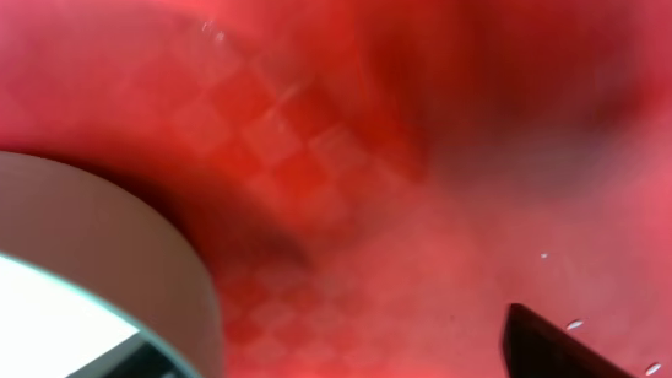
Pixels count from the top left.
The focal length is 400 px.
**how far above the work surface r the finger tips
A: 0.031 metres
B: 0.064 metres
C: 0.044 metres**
A

